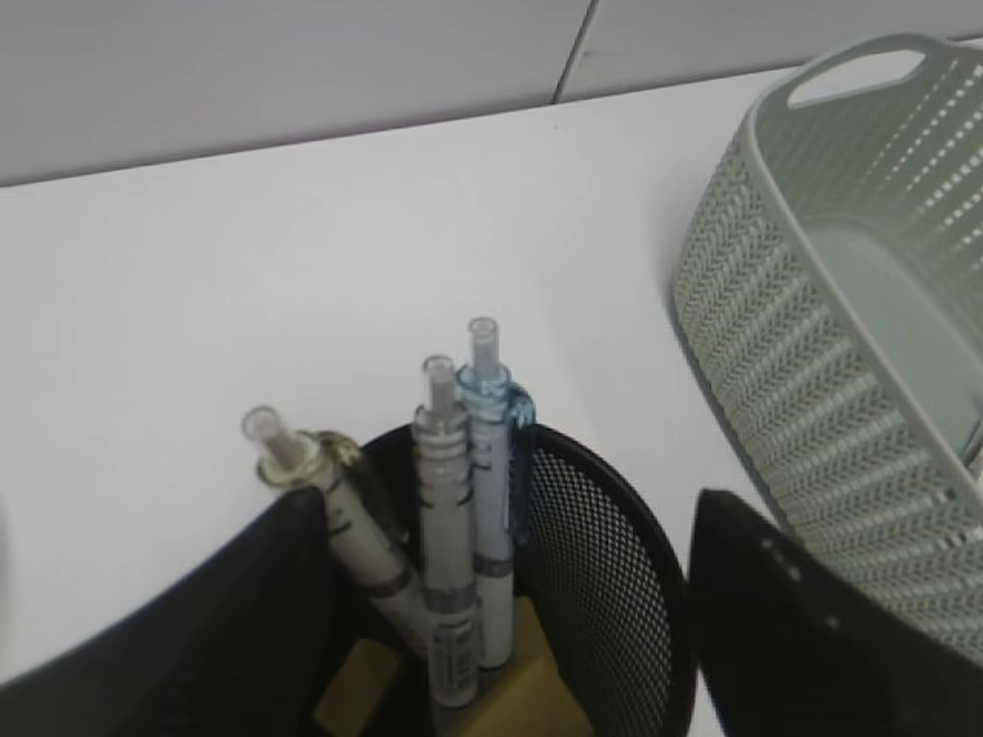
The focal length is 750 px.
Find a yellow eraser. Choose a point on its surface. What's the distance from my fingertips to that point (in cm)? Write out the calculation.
Where the fingertips would meet: pixel (508, 565), depth ≈ 12.0 cm
Yellow eraser: pixel (363, 682), depth ≈ 18.7 cm
Ahead = object depth − fingertip depth = 18.7 − 12.0 = 6.7 cm
Right of the fingertips ≈ -3.4 cm
Down from the fingertips ≈ 4.8 cm
Straight-line distance = √(ahead² + right² + down²) = √(6.7² + (-3.4)² + 4.8²) = 8.9 cm
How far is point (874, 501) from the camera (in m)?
0.217
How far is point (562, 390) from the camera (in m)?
0.279
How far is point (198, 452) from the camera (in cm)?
23.7
